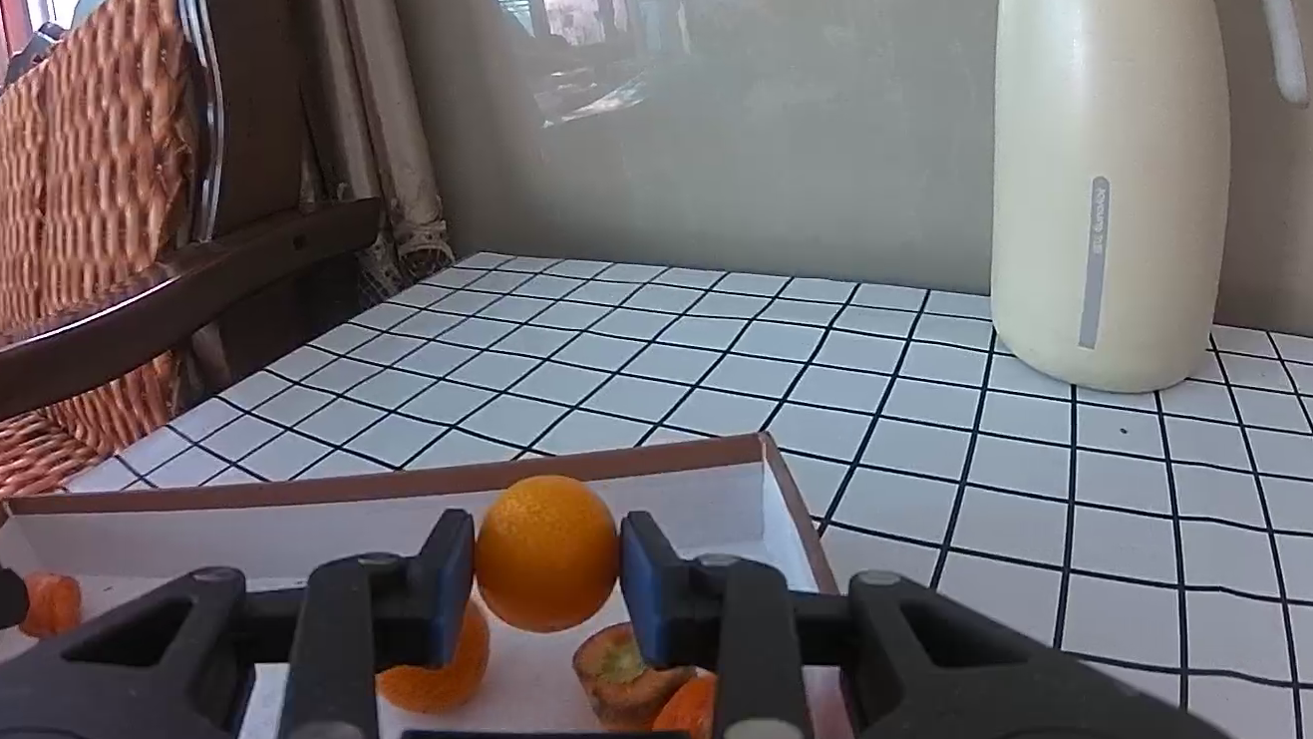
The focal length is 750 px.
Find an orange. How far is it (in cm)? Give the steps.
Position in the image: (545, 541)
Endpoints: (546, 476), (546, 631)
Size in pixels = 631 − 476 = 155 px
True size ≈ 3.0 cm
Distance = focal length × true size / size in pixels = 750 × 3.0 / 155 = 14.5 cm
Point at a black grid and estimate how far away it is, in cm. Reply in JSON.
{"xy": [1171, 523], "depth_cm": 20.2}
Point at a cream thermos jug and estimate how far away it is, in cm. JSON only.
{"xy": [1111, 185], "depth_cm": 24.8}
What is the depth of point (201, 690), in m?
0.07
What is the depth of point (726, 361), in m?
0.39
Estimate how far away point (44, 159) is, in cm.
84.7
